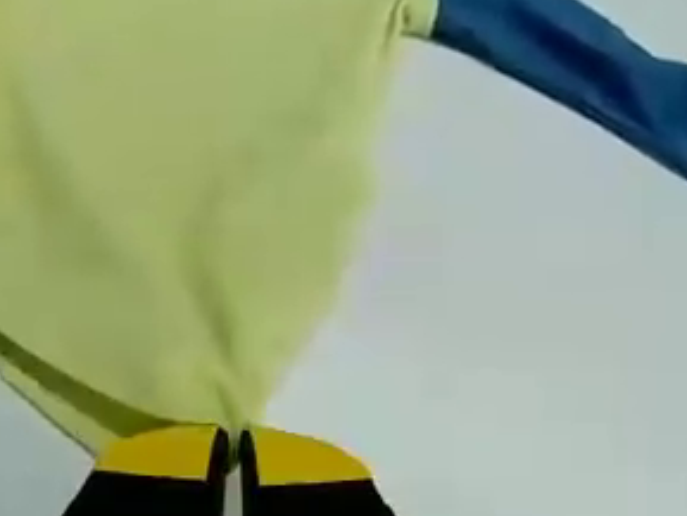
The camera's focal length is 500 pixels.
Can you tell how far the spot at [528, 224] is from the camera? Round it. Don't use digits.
seven inches
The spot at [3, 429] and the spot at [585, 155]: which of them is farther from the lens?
the spot at [585, 155]
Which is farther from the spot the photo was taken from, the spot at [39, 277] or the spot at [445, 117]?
the spot at [445, 117]
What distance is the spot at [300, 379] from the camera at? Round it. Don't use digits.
six inches
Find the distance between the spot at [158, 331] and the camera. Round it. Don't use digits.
five inches
